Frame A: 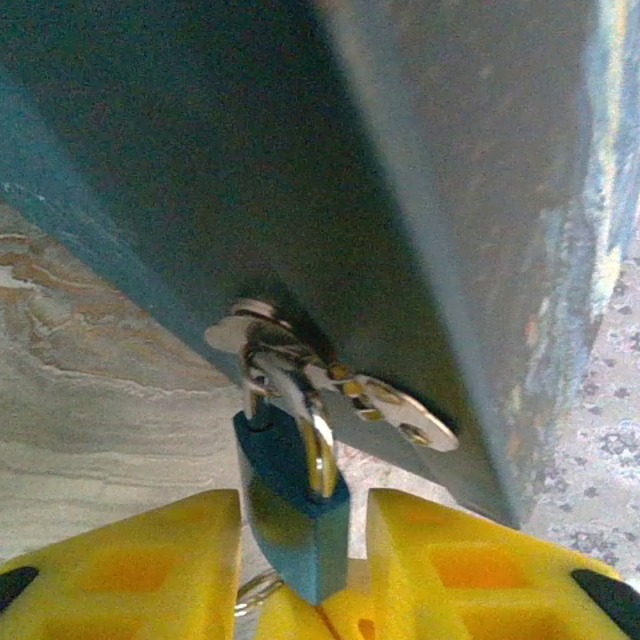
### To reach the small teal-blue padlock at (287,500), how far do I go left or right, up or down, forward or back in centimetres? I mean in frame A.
0.3 cm to the left / 0.7 cm up / 0.3 cm back

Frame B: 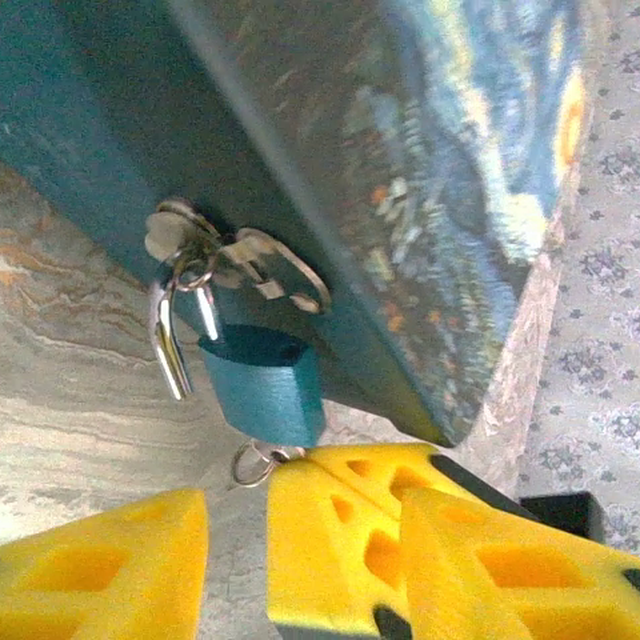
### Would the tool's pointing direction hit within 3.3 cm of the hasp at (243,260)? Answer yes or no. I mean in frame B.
No

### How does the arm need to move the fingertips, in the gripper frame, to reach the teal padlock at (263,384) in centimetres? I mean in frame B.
0.8 cm to the left / 1.7 cm up / 1.7 cm forward

